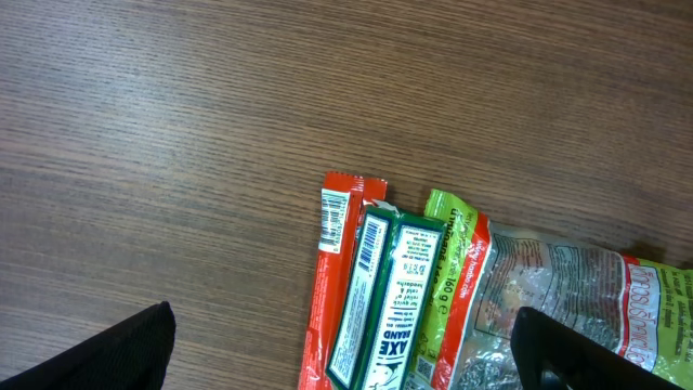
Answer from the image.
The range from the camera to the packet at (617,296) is 0.162 m.
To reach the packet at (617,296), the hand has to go right.
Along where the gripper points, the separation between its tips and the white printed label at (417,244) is 0.069 m.
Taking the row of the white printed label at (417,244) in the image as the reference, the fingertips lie below it.
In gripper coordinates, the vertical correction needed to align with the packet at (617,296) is 0.040 m down.
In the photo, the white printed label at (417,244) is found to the right of the gripper.
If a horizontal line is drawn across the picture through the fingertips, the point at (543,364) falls below it.
